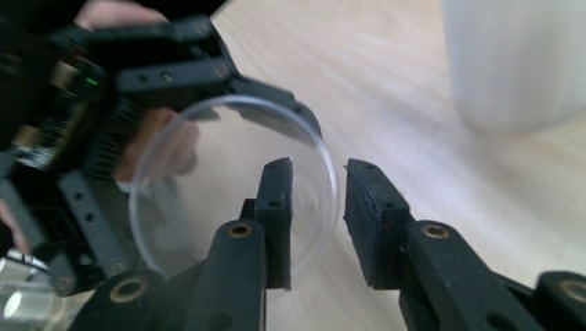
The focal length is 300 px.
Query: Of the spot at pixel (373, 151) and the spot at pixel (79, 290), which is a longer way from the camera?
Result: spot at pixel (373, 151)
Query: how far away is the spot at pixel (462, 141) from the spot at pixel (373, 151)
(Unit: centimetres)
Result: 5.4
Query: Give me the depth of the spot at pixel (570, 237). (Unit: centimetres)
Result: 13.7
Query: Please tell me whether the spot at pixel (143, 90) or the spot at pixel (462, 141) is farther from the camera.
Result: spot at pixel (462, 141)
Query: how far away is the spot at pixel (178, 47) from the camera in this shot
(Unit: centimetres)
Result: 12.2
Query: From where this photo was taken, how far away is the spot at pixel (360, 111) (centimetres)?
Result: 23.1
